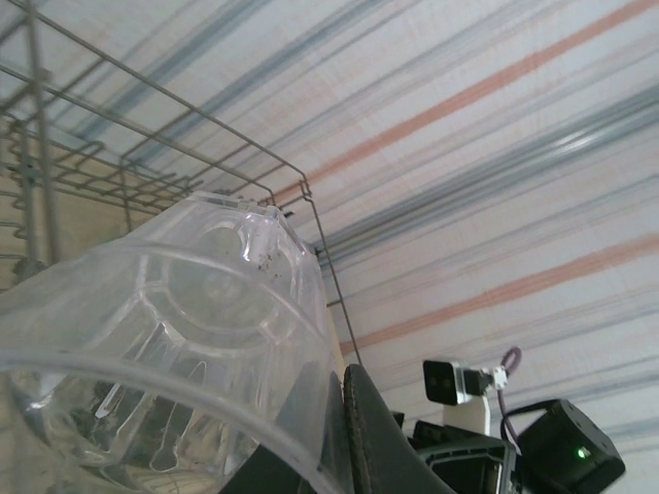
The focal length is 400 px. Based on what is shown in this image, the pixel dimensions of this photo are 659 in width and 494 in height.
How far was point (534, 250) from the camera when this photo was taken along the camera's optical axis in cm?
84.8

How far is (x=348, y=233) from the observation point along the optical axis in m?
1.018

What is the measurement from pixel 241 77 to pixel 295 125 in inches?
5.02

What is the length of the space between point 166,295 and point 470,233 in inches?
35.29

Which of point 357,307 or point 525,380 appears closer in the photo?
point 525,380

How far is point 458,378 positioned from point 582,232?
2.025 ft

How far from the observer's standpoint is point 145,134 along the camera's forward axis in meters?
0.549

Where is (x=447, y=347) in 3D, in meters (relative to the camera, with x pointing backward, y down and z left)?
(-0.883, 0.227, -0.269)

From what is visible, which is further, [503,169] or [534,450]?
[503,169]

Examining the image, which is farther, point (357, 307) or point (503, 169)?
point (357, 307)

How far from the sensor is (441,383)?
385mm

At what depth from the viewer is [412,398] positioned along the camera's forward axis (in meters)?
0.890

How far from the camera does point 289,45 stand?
1.608 feet

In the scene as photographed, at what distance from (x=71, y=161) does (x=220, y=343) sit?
0.499m

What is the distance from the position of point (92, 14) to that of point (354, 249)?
75.0cm

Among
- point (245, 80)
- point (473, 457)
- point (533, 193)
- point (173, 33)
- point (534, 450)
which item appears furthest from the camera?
point (533, 193)

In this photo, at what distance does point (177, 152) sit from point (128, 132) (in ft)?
0.253

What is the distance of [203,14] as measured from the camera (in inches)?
16.76

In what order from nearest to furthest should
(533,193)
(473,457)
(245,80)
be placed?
(473,457) < (245,80) < (533,193)

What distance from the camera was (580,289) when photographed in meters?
0.795

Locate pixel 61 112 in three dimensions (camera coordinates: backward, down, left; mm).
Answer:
(-484, -160, 322)

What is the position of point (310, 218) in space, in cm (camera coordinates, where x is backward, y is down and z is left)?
(-91.3, -5.8, 3.4)

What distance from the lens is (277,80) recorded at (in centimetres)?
53.4
